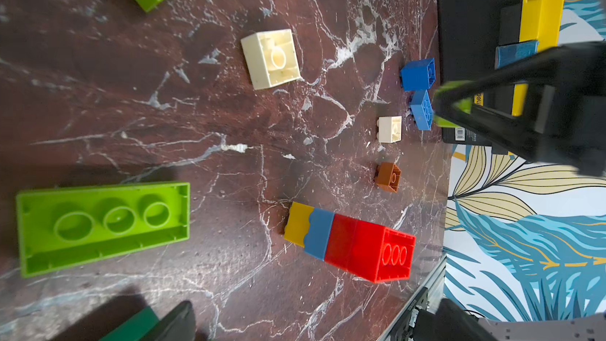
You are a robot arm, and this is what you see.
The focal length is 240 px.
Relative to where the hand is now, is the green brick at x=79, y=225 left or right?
I'm going with left.
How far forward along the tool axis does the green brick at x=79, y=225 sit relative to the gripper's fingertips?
It's 1.1 inches.
